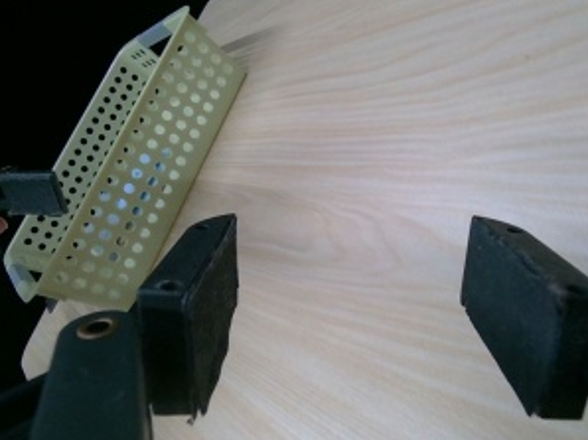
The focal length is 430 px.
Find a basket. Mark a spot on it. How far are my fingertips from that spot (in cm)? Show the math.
Where the fingertips would meet: at (343, 237), depth ≈ 11.2 cm
Basket: at (81, 255), depth ≈ 35.6 cm
Ahead = object depth - fingertip depth = 35.6 - 11.2 = 24.4 cm
Right of the fingertips ≈ -19.8 cm
Down from the fingertips ≈ 2.9 cm
Total distance = √(ahead² + right² + down²) = √(24.4² + (-19.8)² + 2.9²) = 31.6 cm
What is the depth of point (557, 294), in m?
0.060
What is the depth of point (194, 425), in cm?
26.5
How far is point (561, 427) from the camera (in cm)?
13.5
